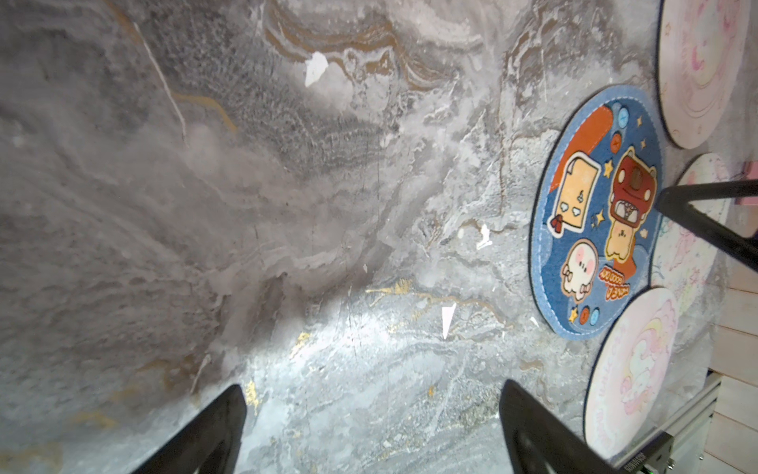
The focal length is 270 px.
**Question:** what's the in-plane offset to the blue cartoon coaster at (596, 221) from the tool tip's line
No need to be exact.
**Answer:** That's 17 cm right and 1 cm up.

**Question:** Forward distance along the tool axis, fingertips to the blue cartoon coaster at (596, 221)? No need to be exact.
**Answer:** Roughly 12 cm.

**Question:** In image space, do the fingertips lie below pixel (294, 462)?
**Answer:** No.

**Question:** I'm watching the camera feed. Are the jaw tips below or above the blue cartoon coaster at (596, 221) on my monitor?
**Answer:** In the picture, the jaw tips are below the blue cartoon coaster at (596, 221).

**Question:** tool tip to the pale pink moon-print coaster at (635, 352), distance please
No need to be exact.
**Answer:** It measures 32 cm.

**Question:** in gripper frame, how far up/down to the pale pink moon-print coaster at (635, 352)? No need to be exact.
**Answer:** Move the gripper 13 cm down.

